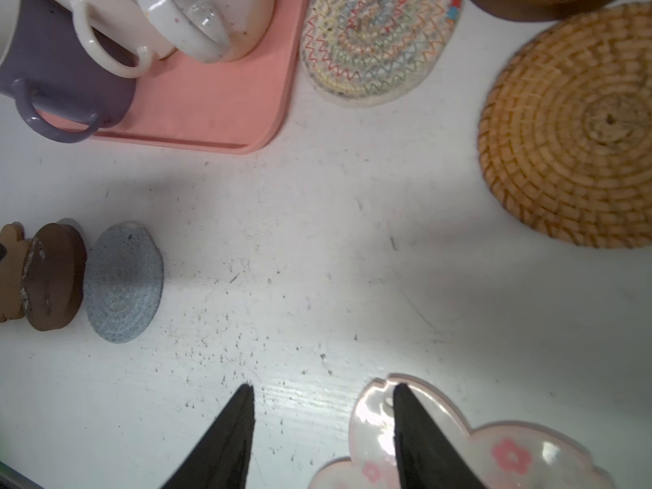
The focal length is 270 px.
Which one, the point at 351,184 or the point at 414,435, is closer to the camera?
the point at 414,435

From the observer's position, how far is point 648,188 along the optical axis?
119 mm

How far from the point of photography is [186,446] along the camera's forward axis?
0.704 ft

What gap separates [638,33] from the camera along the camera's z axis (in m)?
0.124

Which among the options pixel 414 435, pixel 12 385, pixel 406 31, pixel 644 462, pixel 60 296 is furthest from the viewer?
pixel 12 385

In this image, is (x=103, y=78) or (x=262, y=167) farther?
(x=103, y=78)

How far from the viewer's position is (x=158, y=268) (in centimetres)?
23.6

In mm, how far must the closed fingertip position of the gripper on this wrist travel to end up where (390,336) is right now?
76

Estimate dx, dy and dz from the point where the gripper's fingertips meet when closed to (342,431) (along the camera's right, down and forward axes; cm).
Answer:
(1.2, 5.7, 7.2)

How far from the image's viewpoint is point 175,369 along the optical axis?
0.225 m

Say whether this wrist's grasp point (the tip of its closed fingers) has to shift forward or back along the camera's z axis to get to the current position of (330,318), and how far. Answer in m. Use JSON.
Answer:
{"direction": "forward", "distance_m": 0.081}

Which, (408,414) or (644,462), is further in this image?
(644,462)

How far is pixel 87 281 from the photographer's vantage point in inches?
10.75

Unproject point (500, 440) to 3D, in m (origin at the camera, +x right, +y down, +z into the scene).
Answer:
(0.086, 0.090, 0.136)

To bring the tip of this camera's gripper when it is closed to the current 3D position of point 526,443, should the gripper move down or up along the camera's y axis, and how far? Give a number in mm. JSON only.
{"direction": "down", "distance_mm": 40}

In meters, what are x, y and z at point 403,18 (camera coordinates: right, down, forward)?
(0.047, -0.130, 0.167)

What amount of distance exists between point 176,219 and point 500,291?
246 mm

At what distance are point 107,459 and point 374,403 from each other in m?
0.262

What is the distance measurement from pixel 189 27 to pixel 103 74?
16.8cm

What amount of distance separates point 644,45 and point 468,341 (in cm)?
15.0

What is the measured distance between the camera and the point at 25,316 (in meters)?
0.329

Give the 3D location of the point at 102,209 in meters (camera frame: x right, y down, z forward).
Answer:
(-0.233, -0.034, 0.284)

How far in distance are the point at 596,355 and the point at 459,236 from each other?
0.246 feet

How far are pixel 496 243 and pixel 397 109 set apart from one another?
9.4 cm

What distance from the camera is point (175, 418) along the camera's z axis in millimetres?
222

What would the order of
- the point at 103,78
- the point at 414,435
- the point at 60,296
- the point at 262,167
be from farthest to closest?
the point at 60,296 > the point at 103,78 > the point at 262,167 > the point at 414,435

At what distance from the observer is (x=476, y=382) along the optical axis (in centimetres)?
14.2
